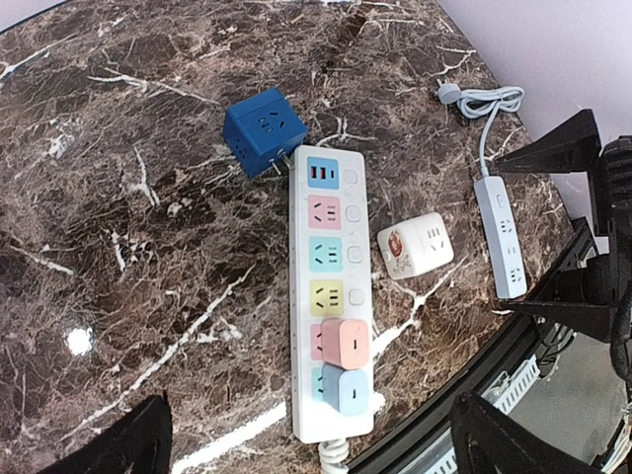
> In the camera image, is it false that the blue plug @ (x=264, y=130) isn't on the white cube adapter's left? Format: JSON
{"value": "yes"}
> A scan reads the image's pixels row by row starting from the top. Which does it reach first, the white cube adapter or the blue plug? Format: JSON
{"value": "the blue plug"}
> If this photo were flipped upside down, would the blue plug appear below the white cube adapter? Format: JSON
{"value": "yes"}
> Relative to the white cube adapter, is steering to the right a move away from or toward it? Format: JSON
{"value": "toward"}
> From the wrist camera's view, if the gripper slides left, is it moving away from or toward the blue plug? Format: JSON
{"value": "toward"}
